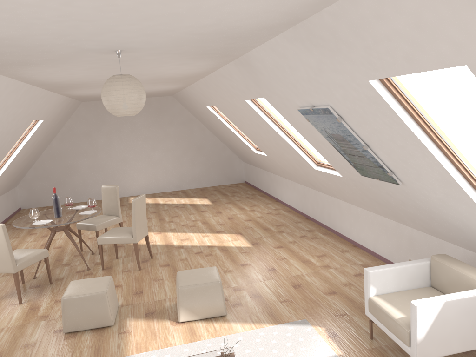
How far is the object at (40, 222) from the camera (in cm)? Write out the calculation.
Endpoints: (32, 223), (52, 221)
Physical span: about 27.6 cm
Span in the image = sqrt((52 - 32)^2 + (223 - 221)^2) = 20 px
Focal length: about 410 px
Depth = focal length * physical span / span in the image = 410 * 27.6 / 20 = 565.8 cm
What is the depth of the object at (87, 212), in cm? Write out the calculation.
Endpoints: (78, 214), (97, 211)
Physical span: about 26.7 cm
Span in the image = sqrt((97 - 78)^2 + (214 - 211)^2) = 19 px
Depth = focal length * physical span / span in the image = 410 * 26.7 / 19 = 576.2 cm
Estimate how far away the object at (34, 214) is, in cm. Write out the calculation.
Endpoints: (34, 207), (34, 220)
Physical span: about 18.1 cm
Span in the image = 220 - 207 = 13 px
Depth = focal length * physical span / span in the image = 410 * 18.1 / 13 = 570.8 cm
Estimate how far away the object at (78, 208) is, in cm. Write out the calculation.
Endpoints: (70, 208), (87, 206)
Physical span: about 25.8 cm
Span in the image = sqrt((87 - 70)^2 + (208 - 206)^2) = 17 px
Depth = focal length * physical span / span in the image = 410 * 25.8 / 17 = 622.2 cm
